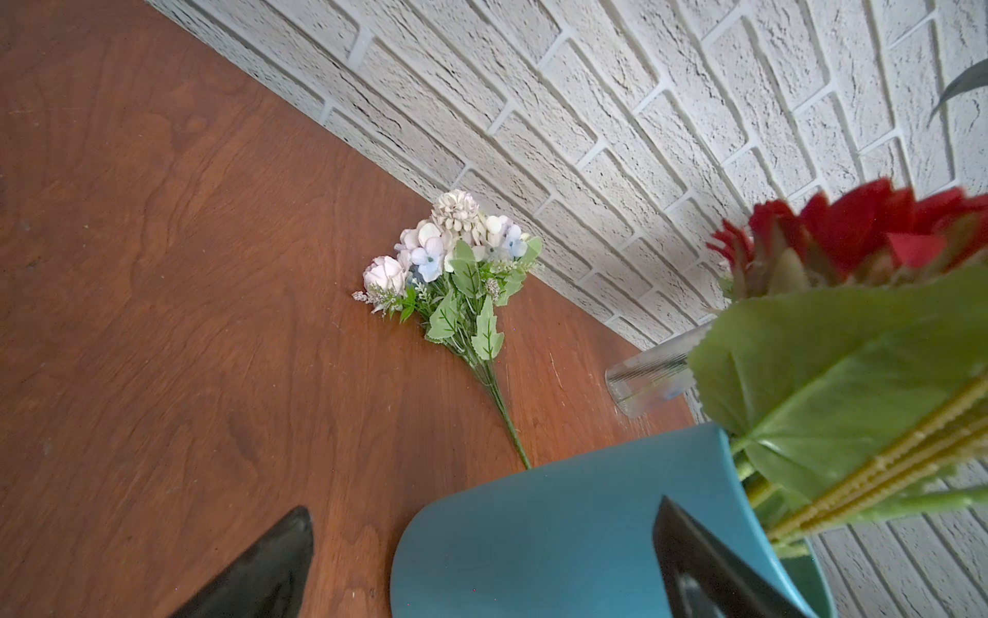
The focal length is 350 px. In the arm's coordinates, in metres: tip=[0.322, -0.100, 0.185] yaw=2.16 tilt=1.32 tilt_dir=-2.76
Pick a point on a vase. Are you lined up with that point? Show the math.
Vase: pixel (561, 535)
Going straight down, the gripper lands at: (287, 600)
Error right in the picture ≈ 0.068 m
Error up in the picture ≈ 0.012 m
Picture right, in the arm's axes = (cos(yaw), sin(yaw)) = (cos(2.16), sin(2.16)) = (-0.556, 0.831)
Picture up, in the arm's axes = (-sin(yaw), cos(yaw)) = (-0.831, -0.556)
Move = error right × picture right + error up × picture up = 0.068 × (-0.556, 0.831) + 0.012 × (-0.831, -0.556) = (-0.048, 0.050) m
Goal = tip + move = (0.322, -0.100) + (-0.048, 0.050) = (0.274, -0.050) m
Length of the move = √((-0.048)² + 0.050²) = 0.069 m
Lined up (within 0.02 m)? 0.069 ≥ 0.02, so no
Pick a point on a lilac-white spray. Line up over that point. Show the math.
Lilac-white spray: pixel (460, 262)
Going straight down, the gripper lands at: (287, 600)
Error right in the picture ≈ 0.045 m
Error up in the picture ≈ 0.245 m
Picture right, in the arm's axes = (cos(yaw), sin(yaw)) = (cos(2.16), sin(2.16)) = (-0.556, 0.831)
Picture up, in the arm's axes = (-sin(yaw), cos(yaw)) = (-0.831, -0.556)
Move = error right × picture right + error up × picture up = 0.045 × (-0.556, 0.831) + 0.245 × (-0.831, -0.556) = (-0.229, -0.099) m
Goal = tip + move = (0.322, -0.100) + (-0.229, -0.099) = (0.093, -0.199) m
Length of the move = √((-0.229)² + (-0.099)²) = 0.249 m
Lined up to begin with (within 0.02 m)? 0.249 ≥ 0.02, so no
